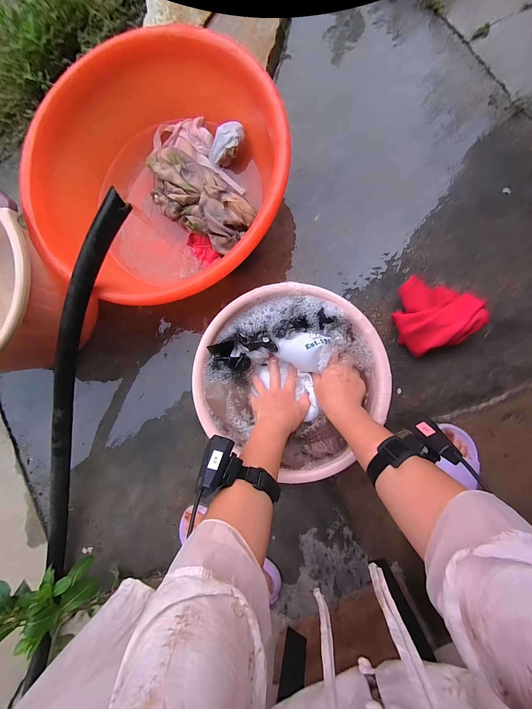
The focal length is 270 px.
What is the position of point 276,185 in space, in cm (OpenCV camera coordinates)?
(1.7, -29.1, 47.2)

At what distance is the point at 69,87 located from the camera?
558mm

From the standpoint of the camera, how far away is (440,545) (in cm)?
24.7

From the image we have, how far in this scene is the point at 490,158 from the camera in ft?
1.953

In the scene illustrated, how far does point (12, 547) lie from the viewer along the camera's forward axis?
2.214 feet

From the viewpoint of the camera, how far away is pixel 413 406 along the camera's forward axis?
0.583 meters

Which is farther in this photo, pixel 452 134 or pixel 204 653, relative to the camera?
pixel 452 134

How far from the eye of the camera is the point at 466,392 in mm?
575

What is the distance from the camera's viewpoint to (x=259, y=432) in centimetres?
42.3

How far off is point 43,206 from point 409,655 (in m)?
0.849

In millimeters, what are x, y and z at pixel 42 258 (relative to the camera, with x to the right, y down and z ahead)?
(-444, -191, 544)

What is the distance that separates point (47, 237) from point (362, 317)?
0.642 meters

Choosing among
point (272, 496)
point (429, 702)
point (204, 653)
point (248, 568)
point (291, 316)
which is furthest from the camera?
point (291, 316)

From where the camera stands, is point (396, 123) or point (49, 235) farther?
point (396, 123)

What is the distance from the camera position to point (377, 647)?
1.462 feet

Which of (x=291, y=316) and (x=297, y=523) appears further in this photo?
(x=297, y=523)

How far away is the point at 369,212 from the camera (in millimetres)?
627

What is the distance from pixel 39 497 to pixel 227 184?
2.883 ft

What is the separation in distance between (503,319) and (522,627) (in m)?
0.571

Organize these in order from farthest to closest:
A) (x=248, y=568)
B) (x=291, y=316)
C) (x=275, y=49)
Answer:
1. (x=275, y=49)
2. (x=291, y=316)
3. (x=248, y=568)

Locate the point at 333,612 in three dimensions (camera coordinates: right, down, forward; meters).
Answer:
(0.133, 0.513, 0.545)

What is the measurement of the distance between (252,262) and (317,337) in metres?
0.275

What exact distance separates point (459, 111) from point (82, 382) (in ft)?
3.546
